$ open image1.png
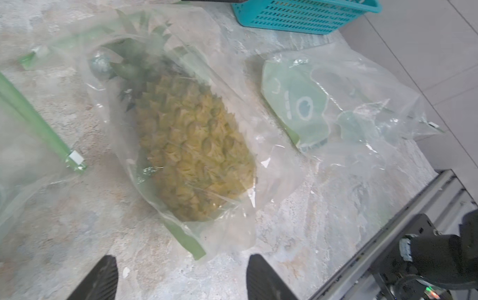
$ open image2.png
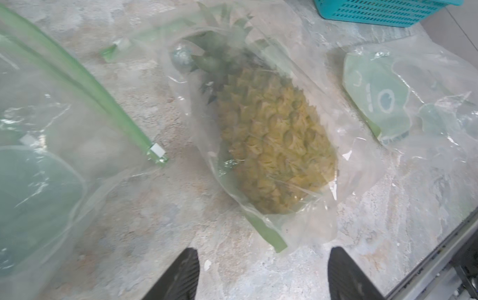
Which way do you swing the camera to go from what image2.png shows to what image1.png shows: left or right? Right.
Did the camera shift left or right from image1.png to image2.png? Left.
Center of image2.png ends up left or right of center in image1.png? Left.
